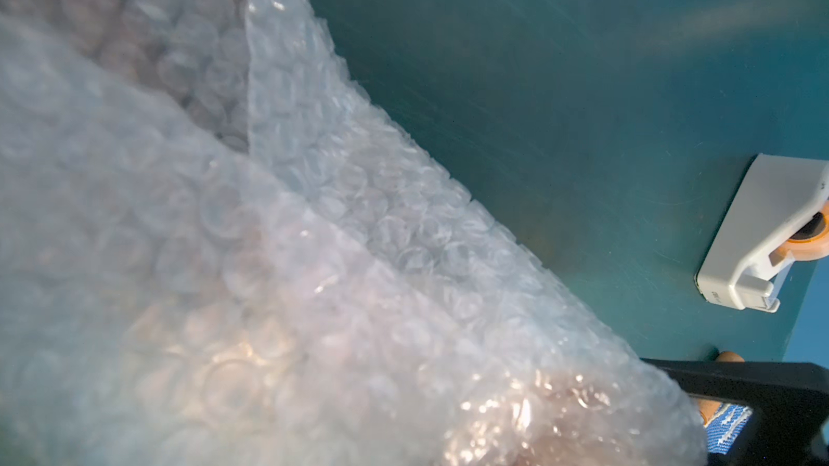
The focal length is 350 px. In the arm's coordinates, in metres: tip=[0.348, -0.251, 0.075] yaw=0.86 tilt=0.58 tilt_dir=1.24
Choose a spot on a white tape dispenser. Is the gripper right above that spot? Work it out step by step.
White tape dispenser: at (765, 231)
Where the gripper would land: (449, 426)
Offset right in the image ≈ 0.286 m
Offset up in the image ≈ 0.005 m
Image right, in the arm's axes = (cos(yaw), sin(yaw)) = (cos(0.86), sin(0.86)) = (0.652, 0.758)
Image up, in the arm's axes = (-sin(yaw), cos(yaw)) = (-0.758, 0.652)
Move = offset right × image right + offset up × image up = 0.286 × (0.652, 0.758) + 0.005 × (-0.758, 0.652) = (0.183, 0.220) m
Goal = tip + move = (0.348, -0.251) + (0.183, 0.220) = (0.531, -0.031) m
Length of the move = √(0.183² + 0.220²) = 0.286 m
Lined up (within 0.02 m)? 0.286 ≥ 0.02, so no
